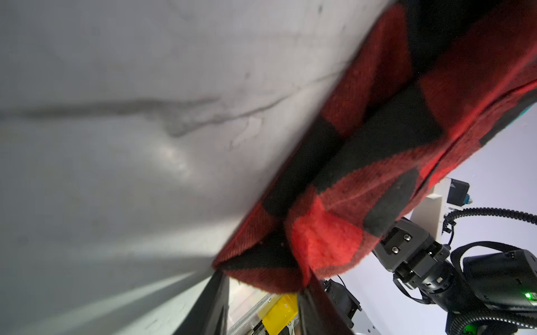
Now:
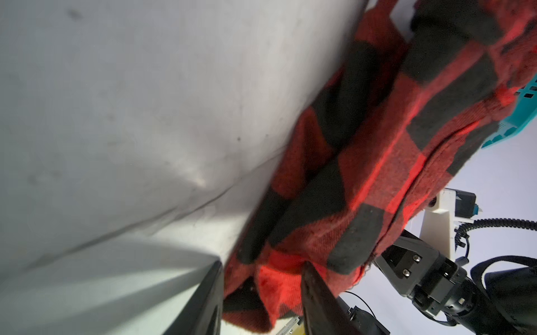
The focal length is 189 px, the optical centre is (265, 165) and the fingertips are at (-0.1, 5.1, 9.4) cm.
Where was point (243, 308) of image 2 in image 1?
[265, 268]
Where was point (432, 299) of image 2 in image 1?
[414, 274]
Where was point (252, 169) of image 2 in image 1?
[312, 81]
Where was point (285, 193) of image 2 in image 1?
[341, 127]
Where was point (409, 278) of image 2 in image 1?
[397, 254]
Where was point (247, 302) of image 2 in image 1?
[269, 262]
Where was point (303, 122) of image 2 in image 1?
[385, 26]
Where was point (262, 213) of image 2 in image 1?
[307, 149]
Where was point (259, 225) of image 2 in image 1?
[301, 165]
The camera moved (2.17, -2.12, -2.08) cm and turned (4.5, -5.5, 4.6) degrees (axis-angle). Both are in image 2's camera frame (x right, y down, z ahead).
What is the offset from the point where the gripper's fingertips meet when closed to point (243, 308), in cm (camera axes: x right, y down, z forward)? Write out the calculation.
In image 1: (265, 268)
Lens distortion: small
Without the rotation = (265, 268) rotated by (-4.5, 5.5, -4.6) degrees = (293, 288)
Shift in x = 293 - 243 = 50 px
Pixels from centre = 293 - 265 = 28 px
Depth = (focal length × move right - pixels from centre × move ahead) / shift = (189 × 2.17 - 28 × (-2.08)) / 50 = (410.13 - (-58.24)) / 50 = 468.37 / 50 = 9.4 cm
Right of the camera ≈ -1.1 cm
Down from the camera ≈ 6.7 cm
Offset = (right, down, depth) - fingertips = (-1.1, 6.7, 9.4) - (-0.1, 5.1, 9.4) = (-1.0, 1.6, 0.0) cm
Between the fingers? maybe
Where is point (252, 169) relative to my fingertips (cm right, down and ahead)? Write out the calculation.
In image 1: (312, 81)
Lens distortion: small
Without the rotation = (312, 81) rotated by (-4.5, 5.5, -4.6) degrees = (324, 92)
Shift in y = 92 - 169 = -77 px
Pixels from centre = 92 - 165 = -73 px
Depth = (focal length × move down - pixels from centre × move ahead) / shift = (189 × (-2.12) - (-73) × (-2.08)) / (-77) = (-400.68 - 151.84) / (-77) = -552.52 / (-77) = 7.2 cm
Right of the camera = (x - centre x) × depth / focal length = (252 - 265) × 7.2 / 189 = -0.5 cm
Down from the camera = (y - centre y) × depth / focal length = (169 - 165) × 7.2 / 189 = 0.2 cm
Offset = (right, down, depth) - fingertips = (-0.5, 0.2, 7.2) - (-0.1, 5.1, 9.4) = (-0.4, -4.9, -2.2) cm
Between the fingers? no
